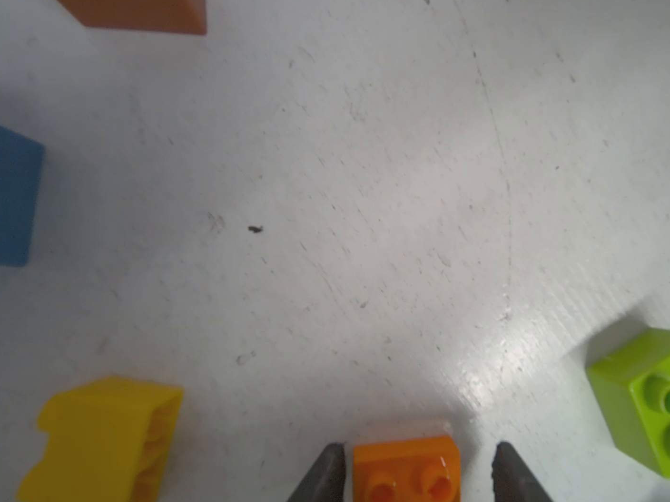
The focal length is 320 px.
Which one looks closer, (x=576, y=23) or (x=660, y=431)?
(x=660, y=431)

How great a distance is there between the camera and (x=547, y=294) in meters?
0.095

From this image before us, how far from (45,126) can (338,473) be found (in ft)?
0.381

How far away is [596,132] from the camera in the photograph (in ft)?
0.324

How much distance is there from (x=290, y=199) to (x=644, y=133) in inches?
5.01

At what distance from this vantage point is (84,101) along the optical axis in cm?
10.6

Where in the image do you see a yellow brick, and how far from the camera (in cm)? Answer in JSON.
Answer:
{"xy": [102, 452], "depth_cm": 8.6}

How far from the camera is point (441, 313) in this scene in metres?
0.097

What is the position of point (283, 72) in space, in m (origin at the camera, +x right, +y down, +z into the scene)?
(-0.014, -0.050, 0.105)

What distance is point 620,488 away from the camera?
3.49 inches

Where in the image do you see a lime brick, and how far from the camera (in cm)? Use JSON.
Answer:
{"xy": [664, 403], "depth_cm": 7.4}

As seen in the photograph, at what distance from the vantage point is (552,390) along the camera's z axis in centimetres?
9.3

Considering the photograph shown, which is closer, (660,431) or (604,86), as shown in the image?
(660,431)

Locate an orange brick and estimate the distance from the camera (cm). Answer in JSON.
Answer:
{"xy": [406, 481], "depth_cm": 8.1}

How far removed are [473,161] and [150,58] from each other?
99mm

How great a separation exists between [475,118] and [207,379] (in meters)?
0.112

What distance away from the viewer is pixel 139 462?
0.285ft

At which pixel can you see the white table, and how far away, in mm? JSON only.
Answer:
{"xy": [413, 185], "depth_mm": 101}

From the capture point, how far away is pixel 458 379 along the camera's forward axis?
9.5 cm

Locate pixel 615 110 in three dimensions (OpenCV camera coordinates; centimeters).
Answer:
(10.0, -4.8, 9.9)
